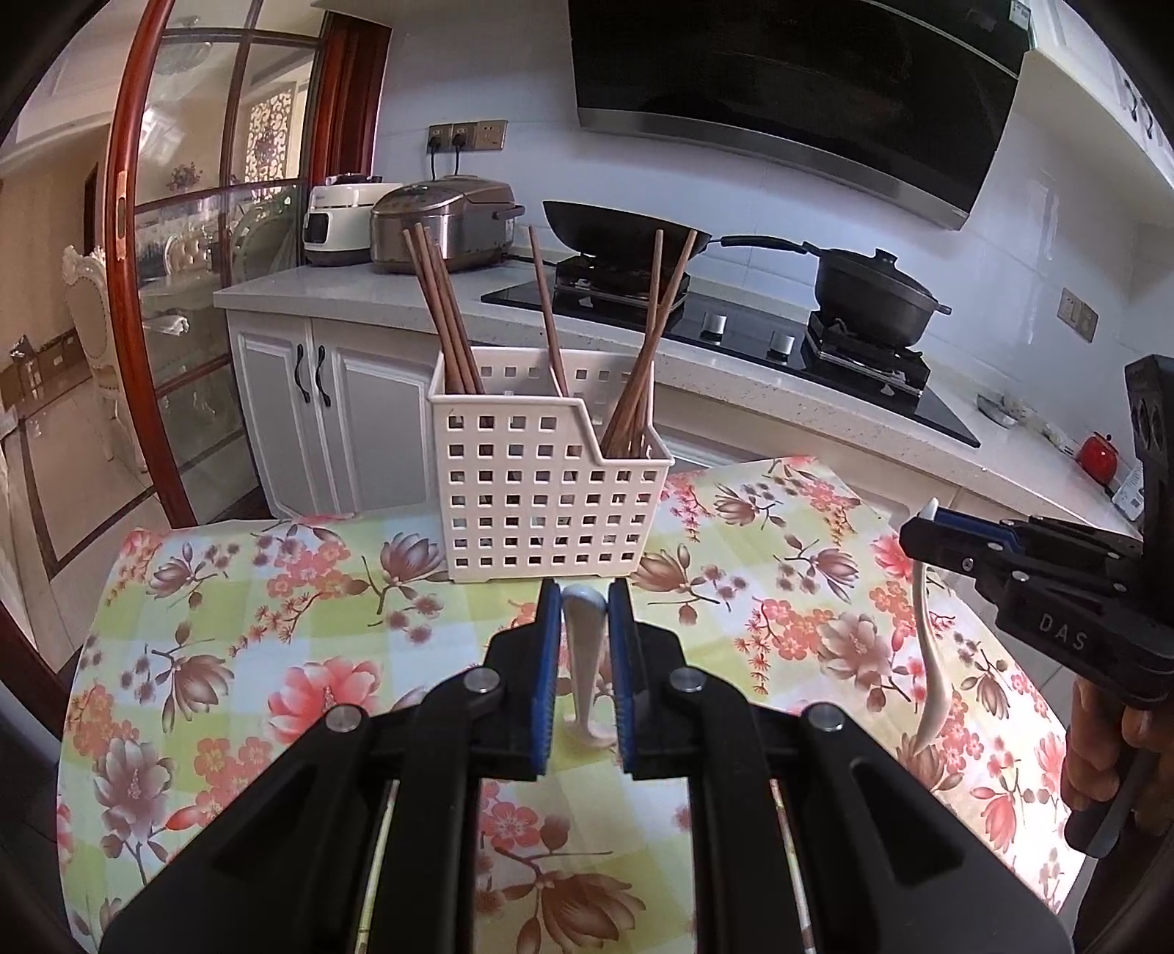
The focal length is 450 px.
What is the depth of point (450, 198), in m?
0.730
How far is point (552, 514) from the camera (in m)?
0.285
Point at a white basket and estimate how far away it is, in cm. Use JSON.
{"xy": [544, 500], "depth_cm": 27.9}
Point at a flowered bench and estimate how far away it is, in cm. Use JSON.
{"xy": [221, 661], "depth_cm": 20.9}
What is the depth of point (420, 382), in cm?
69.1
